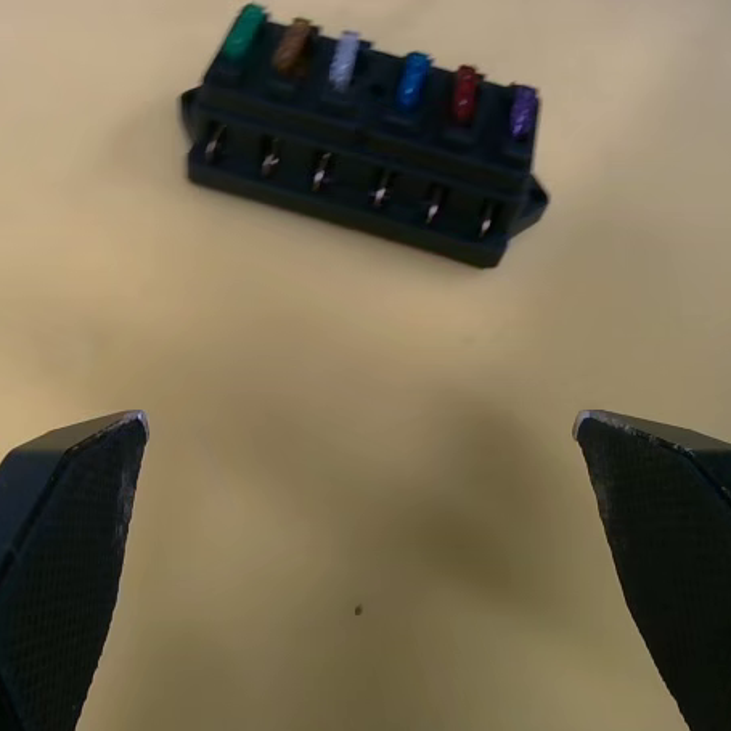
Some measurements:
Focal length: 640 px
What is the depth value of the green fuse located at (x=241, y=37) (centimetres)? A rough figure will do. Estimated at 16 cm.
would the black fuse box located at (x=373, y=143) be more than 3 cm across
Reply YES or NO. YES
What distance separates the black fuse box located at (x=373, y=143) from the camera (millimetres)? The black fuse box located at (x=373, y=143) sits about 163 mm away.
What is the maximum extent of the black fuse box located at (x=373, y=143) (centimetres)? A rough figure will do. Probably 10 cm.
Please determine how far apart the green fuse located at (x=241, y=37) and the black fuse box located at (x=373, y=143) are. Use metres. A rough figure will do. 0.04 m or so.
